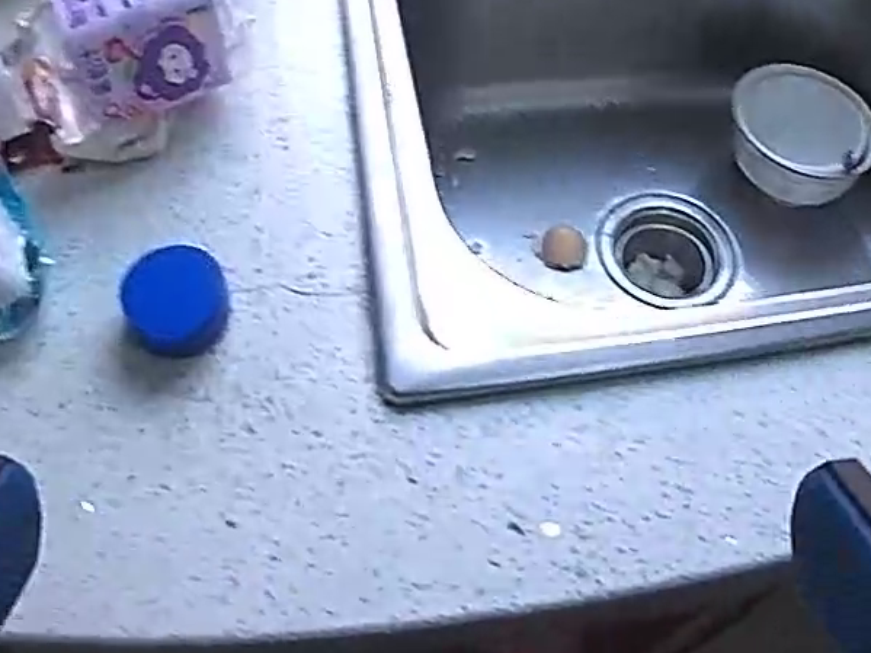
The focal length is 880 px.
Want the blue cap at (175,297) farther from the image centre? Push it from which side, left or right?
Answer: right
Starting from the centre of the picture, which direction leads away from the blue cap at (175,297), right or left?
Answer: right
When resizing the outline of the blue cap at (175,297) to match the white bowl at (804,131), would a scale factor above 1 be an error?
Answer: no
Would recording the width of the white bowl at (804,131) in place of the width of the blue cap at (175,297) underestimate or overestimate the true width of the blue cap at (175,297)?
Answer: overestimate
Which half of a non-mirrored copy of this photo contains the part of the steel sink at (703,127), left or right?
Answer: right
